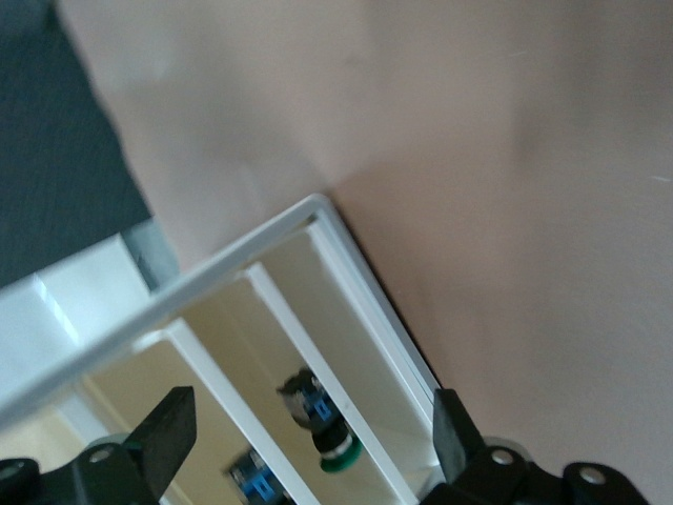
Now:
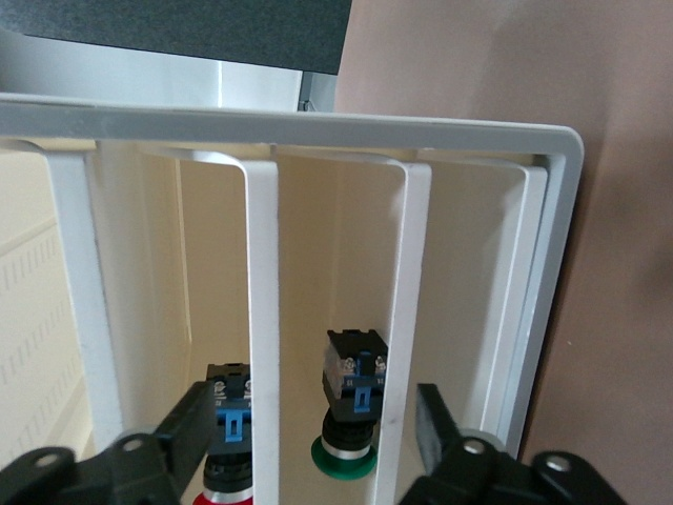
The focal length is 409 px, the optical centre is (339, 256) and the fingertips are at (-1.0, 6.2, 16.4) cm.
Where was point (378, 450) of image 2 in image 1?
[354, 431]
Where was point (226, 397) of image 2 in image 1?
[245, 474]
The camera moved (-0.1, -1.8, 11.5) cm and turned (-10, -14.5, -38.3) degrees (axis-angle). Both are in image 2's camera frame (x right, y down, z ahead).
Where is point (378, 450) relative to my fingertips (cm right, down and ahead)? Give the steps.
Match in image 1: (354, 431)
Lens distortion: small
With the camera's turn undone = (354, 431) rotated by (10, 14.5, 38.3) degrees = (363, 363)
Shift in y = 363 - 450 = -87 px
Pixels from centre = 363 - 256 = 107 px
Depth = (focal length × move down - pixels from centre × move ahead) / shift = (409 × (-1.8) - 107 × 11.5) / (-87) = (-736.2 - 1230.5) / (-87) = -1966.7 / (-87) = 22.6 cm
Right of the camera = (x - centre x) × depth / focal length = (378 - 339) × 22.6 / 409 = 2.2 cm
Down from the camera = (y - centre y) × depth / focal length = (450 - 256) × 22.6 / 409 = 10.7 cm
Offset = (right, down, depth) - fingertips = (2.2, 10.7, 22.6) - (-1.0, 6.2, 16.4) = (3.2, 4.5, 6.2) cm
Between the fingers? no
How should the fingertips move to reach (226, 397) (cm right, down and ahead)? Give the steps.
Match in image 1: (245, 474)
Lens distortion: small
With the camera's turn undone = (245, 474) rotated by (10, 14.5, 38.3) degrees = (266, 324)
Shift in y = 324 - 397 = -73 px
Pixels from centre = 324 - 256 = 68 px
Depth = (focal length × move down - pixels from centre × move ahead) / shift = (409 × (-1.8) - 68 × 11.5) / (-73) = (-736.2 - 782) / (-73) = -1518.2 / (-73) = 20.8 cm
Right of the camera = (x - centre x) × depth / focal length = (226 - 339) × 20.8 / 409 = -5.7 cm
Down from the camera = (y - centre y) × depth / focal length = (397 - 256) × 20.8 / 409 = 7.2 cm
Offset = (right, down, depth) - fingertips = (-5.7, 7.2, 20.8) - (-1.0, 6.2, 16.4) = (-4.7, 1.0, 4.4) cm
Between the fingers? no
